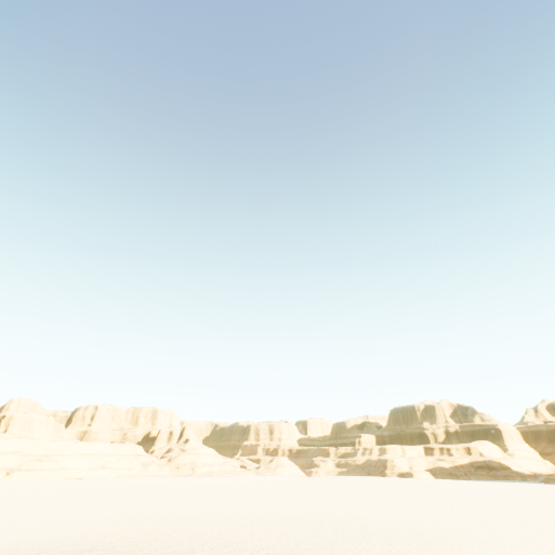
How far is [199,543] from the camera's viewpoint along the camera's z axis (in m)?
18.4

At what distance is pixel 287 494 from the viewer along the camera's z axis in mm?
46388

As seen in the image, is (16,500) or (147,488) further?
(147,488)

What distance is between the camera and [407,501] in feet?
135

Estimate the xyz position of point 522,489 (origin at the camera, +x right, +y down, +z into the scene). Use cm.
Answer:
(4269, 3805, 6262)

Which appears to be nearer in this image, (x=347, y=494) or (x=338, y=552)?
(x=338, y=552)

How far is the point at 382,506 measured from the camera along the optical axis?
3580 cm

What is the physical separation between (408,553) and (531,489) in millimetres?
63311

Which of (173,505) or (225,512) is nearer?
(225,512)

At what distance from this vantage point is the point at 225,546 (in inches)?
703

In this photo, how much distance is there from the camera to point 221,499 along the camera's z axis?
39844 mm

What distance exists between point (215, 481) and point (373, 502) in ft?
139

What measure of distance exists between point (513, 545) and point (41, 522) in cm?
3126

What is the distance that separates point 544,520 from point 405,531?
14681 millimetres

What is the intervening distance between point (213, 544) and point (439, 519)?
2025cm

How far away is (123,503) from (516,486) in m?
73.5

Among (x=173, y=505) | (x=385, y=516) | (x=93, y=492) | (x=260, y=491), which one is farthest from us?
(x=260, y=491)

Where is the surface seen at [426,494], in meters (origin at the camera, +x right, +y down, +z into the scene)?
(21.12, 31.74, 49.85)

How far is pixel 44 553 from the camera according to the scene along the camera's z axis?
1556 centimetres

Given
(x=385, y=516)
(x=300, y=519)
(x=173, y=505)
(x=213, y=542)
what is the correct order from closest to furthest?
1. (x=213, y=542)
2. (x=300, y=519)
3. (x=385, y=516)
4. (x=173, y=505)

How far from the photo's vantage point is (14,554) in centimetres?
1522

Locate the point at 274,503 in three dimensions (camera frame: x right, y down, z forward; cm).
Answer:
(-58, 2520, 3674)

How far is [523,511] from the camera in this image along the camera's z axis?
34.7 metres
